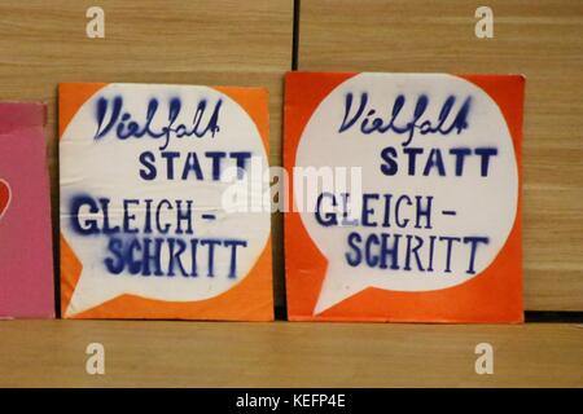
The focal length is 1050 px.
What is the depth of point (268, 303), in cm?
130.4
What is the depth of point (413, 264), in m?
1.308
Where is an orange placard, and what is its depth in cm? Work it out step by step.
Position in the image: (403, 197)
Endpoints: (388, 75), (421, 321)
Size in the image = √((421 - 388)² + (321 - 75)²) = 248 px
Actual size ≈ 31.0 cm
Distance from the camera = focal length · actual size / size in the image = 1050 · 31.0 / 248 = 131.2 cm
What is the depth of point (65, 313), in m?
1.293
